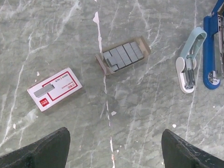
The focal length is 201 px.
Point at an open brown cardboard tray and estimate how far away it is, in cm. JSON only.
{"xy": [103, 65], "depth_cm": 31.9}
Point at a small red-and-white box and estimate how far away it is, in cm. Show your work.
Location: (55, 88)
Opposite edges: (34, 101), (74, 75)
Size in the image = √((74 - 34)² + (101 - 75)²) = 48 px
Actual size ≈ 6.8 cm
Distance from the camera = focal length · actual size / size in the image = 201 · 6.8 / 48 = 28.5 cm
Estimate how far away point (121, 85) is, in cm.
33.5
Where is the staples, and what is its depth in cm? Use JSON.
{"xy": [124, 54], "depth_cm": 33.9}
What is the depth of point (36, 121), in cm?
28.7
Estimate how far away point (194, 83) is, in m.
0.37
